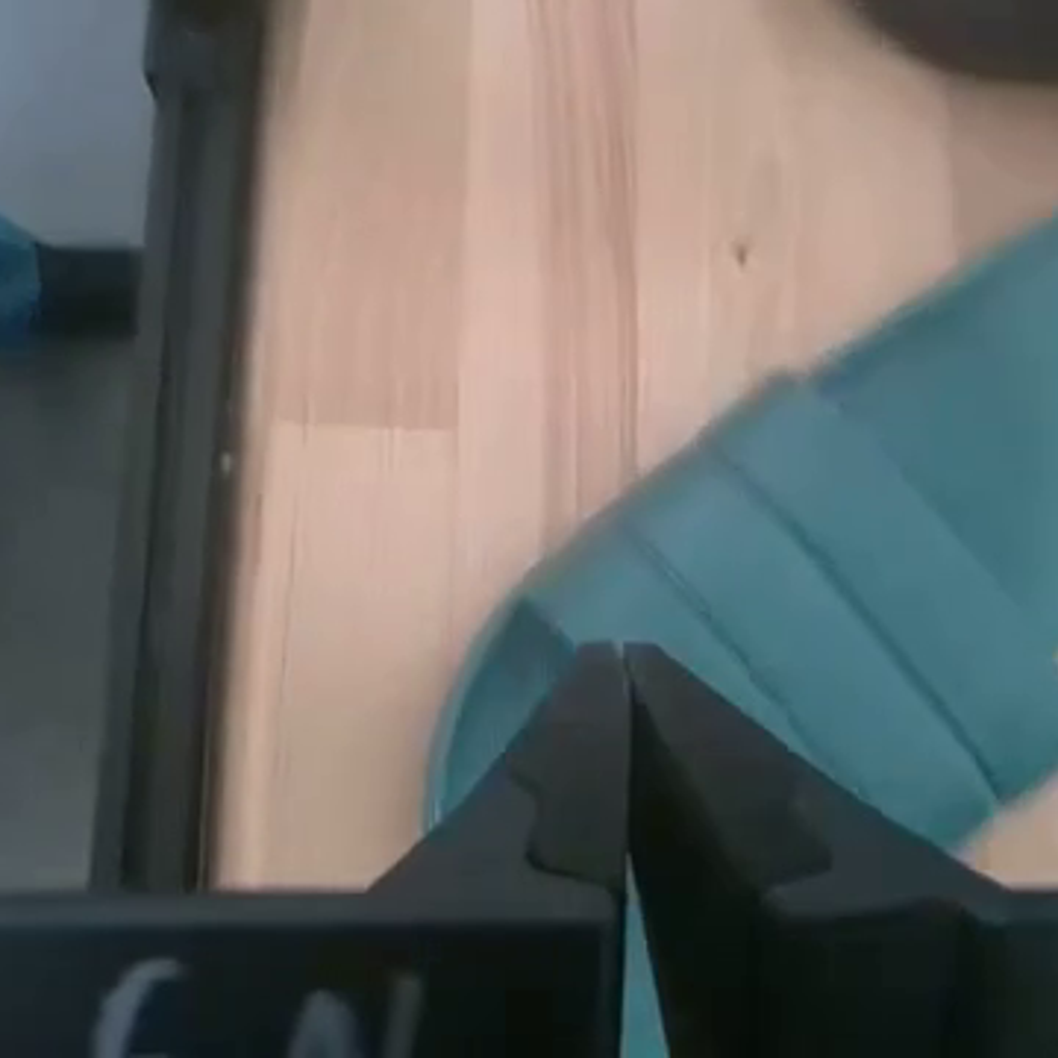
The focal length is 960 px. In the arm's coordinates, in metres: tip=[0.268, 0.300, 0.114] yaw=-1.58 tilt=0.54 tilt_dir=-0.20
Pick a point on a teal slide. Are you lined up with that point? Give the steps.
Teal slide: pixel (906, 559)
Going straight down, the gripper lands at: (539, 685)
Offset right in the picture ~ 0.064 m
Offset up in the picture ~ 0.024 m
Picture right, in the arm's axes = (cos(yaw), sin(yaw)) = (cos(-1.58), sin(-1.58)) = (-0.009, -1.000)
Picture up, in the arm's axes = (-sin(yaw), cos(yaw)) = (1.000, -0.009)
Move = offset right * picture right + offset up * picture up = 0.064 * (-0.009, -1.000) + 0.024 * (1.000, -0.009) = (0.023, -0.064) m
Goal = tip + move = (0.268, 0.300) + (0.023, -0.064) = (0.291, 0.236) m
Length of the move = sqrt(0.023**2 + (-0.064)**2) = 0.068 m
Lined up (within 0.02 m)? 0.068 >= 0.02, so no
